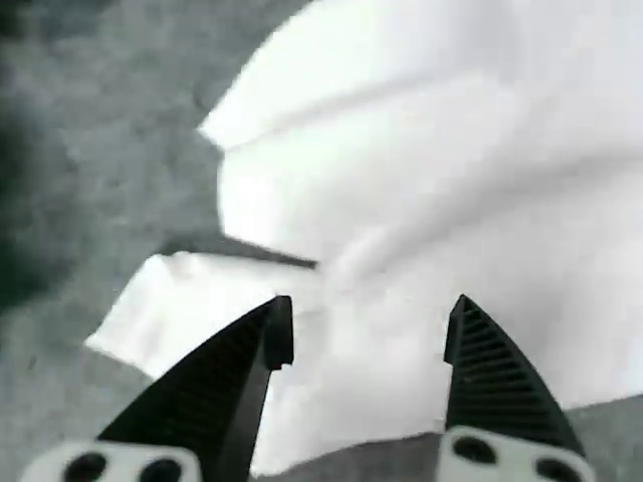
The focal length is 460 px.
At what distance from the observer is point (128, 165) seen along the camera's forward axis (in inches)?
6.31

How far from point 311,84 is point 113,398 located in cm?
14.2

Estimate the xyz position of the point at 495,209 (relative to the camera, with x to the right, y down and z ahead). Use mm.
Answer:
(70, -10, 173)

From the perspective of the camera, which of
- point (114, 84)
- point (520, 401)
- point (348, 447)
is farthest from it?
point (348, 447)

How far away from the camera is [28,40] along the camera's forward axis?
149mm

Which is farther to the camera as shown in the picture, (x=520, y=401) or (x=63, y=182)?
(x=63, y=182)

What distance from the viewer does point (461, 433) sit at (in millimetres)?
76

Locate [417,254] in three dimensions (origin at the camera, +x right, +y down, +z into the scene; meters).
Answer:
(0.041, 0.007, 0.175)

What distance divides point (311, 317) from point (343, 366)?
0.024 m

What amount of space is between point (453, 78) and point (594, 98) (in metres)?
0.052

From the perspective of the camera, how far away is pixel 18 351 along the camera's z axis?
174 mm

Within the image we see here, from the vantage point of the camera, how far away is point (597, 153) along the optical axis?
16.8 cm

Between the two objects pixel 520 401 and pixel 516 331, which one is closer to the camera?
pixel 520 401

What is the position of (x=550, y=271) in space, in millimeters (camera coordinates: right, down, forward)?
(95, 14, 181)

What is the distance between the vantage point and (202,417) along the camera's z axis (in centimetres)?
8.7

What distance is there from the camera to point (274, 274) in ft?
0.567

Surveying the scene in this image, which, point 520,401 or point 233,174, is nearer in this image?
point 520,401

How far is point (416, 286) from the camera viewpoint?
0.583 feet

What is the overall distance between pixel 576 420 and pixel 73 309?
0.211 metres

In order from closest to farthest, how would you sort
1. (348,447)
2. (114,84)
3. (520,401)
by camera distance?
(520,401), (114,84), (348,447)

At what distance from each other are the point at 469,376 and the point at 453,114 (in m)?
0.098

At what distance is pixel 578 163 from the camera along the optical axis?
0.556 feet

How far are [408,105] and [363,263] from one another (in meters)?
0.059
